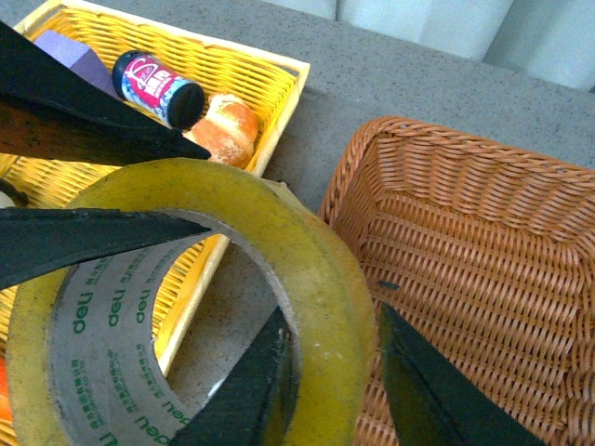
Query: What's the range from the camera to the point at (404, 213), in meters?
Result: about 0.309 m
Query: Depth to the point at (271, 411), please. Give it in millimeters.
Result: about 64 mm
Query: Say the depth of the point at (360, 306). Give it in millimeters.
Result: about 93 mm
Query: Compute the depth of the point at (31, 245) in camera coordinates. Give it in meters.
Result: about 0.067 m
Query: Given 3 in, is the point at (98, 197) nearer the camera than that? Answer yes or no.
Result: no
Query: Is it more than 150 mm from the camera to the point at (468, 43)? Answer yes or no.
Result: yes
